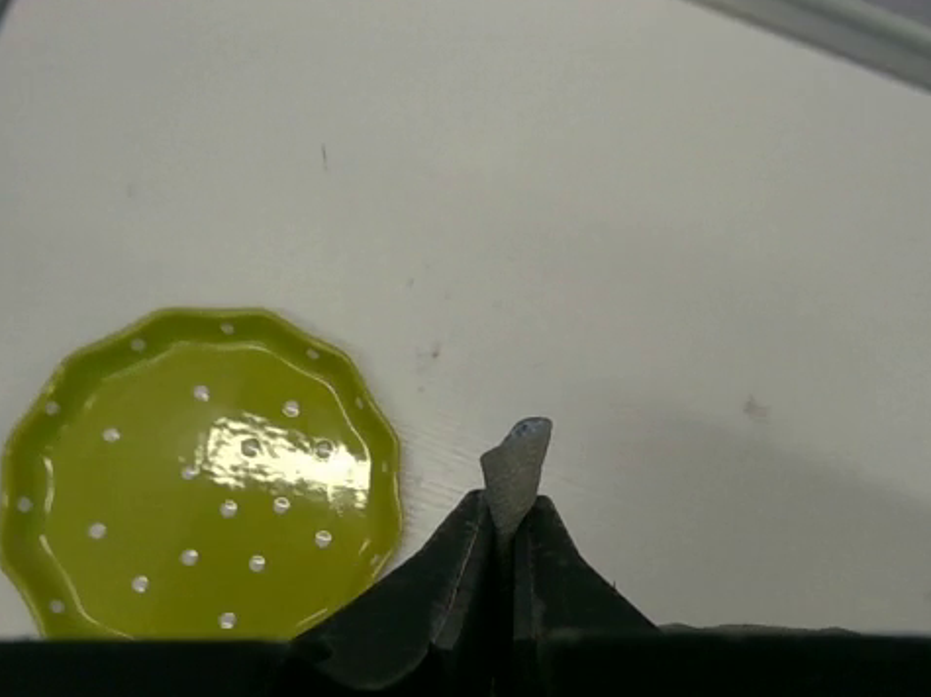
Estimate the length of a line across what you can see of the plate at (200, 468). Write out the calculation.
Actual span ≈ 18.9 cm
Edge pixels: (2, 473), (396, 473)
Span in the image = 396 − 2 = 394 px
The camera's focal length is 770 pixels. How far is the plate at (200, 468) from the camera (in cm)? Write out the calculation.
Depth = focal length × actual span ÷ span in the image = 770 × 18.9 ÷ 394 = 36.9 cm
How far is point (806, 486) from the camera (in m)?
0.46
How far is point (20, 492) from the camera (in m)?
0.37
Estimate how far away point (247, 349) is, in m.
0.41
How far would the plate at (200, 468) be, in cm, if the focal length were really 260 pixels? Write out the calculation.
Depth = focal length × actual span ÷ span in the image = 260 × 18.9 ÷ 394 = 12.5 cm
